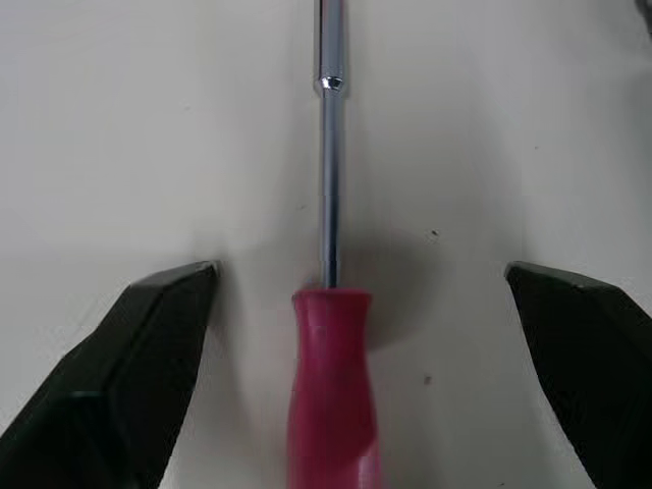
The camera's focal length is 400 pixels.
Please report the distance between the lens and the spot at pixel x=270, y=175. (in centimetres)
The camera is 10.5 cm from the spot at pixel x=270, y=175.

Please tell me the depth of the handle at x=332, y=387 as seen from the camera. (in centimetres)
I'd estimate 8.3 cm.

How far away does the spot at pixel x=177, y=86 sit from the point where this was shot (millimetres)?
Its depth is about 107 mm.

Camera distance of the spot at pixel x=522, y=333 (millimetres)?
The depth is 105 mm.

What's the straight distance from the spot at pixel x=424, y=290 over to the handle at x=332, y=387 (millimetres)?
Straight line: 37 mm.

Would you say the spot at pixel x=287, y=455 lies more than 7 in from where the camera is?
no

